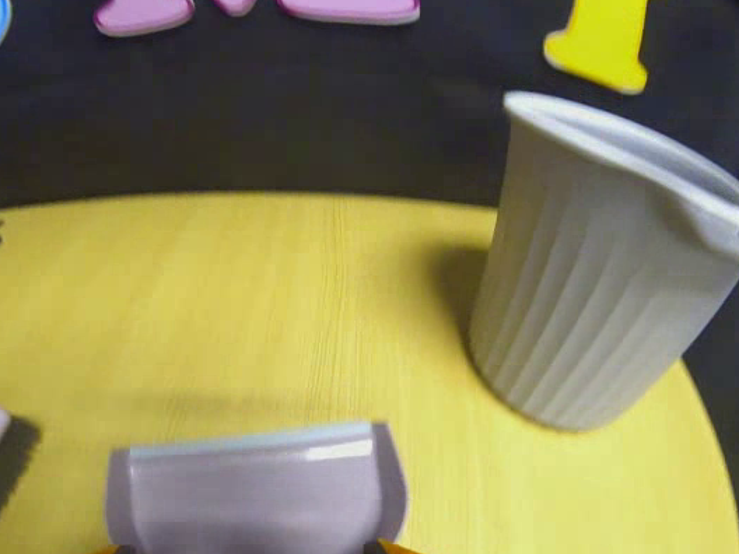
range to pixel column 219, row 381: 35.3 cm.
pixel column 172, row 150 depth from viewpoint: 56.7 cm.
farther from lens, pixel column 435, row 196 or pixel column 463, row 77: Pixel column 435, row 196.
